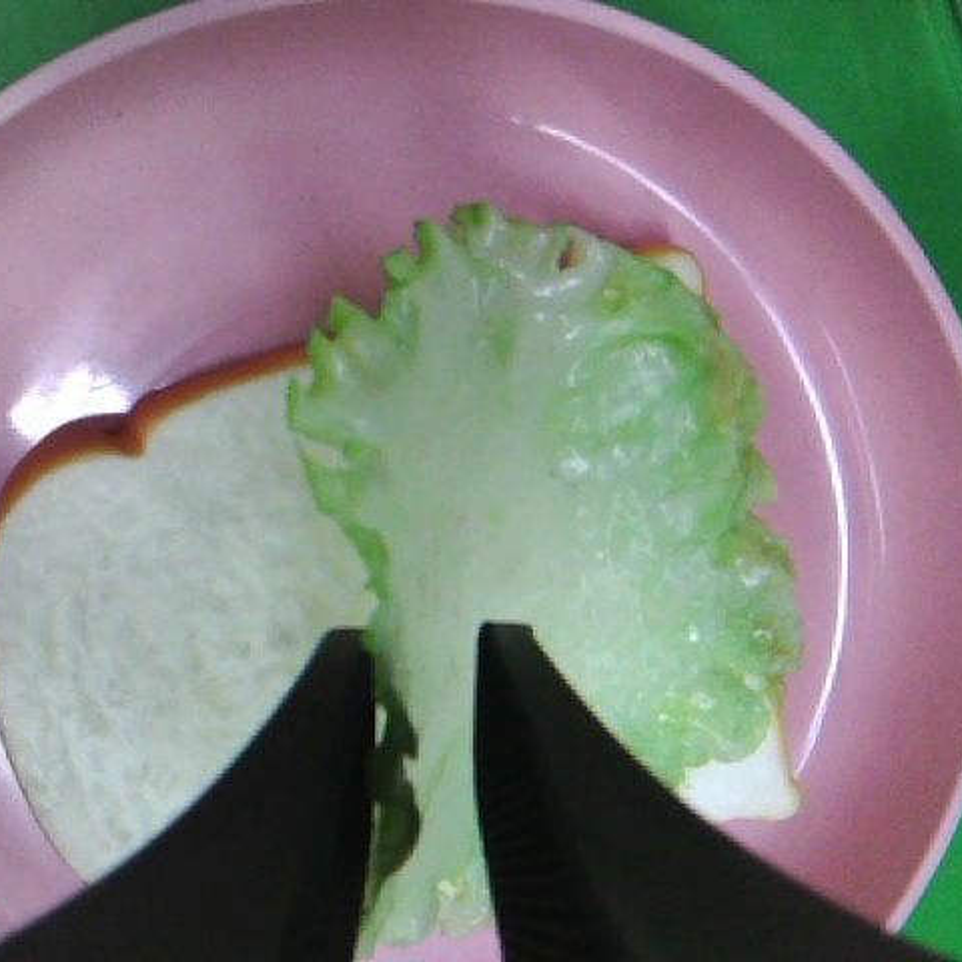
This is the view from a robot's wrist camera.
the bread located at (x=163, y=642) horizontal offset from tool tip	Left by 4.1 cm.
Euclidean distance to the lettuce located at (x=566, y=500) from fingertips	4.0 cm.
TCP to the bread located at (x=163, y=642) along tool axis	3.6 cm.
